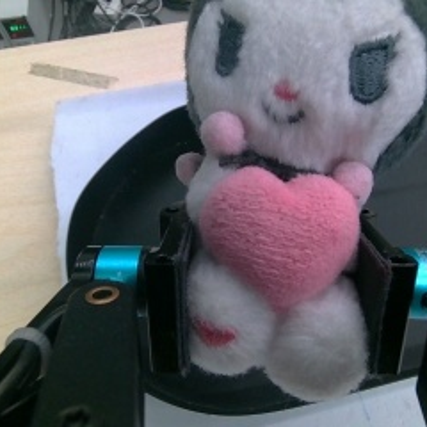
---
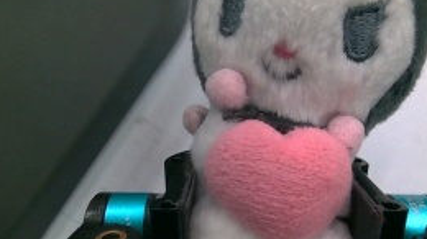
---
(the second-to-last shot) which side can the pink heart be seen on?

right

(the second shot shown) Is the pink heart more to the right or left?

right

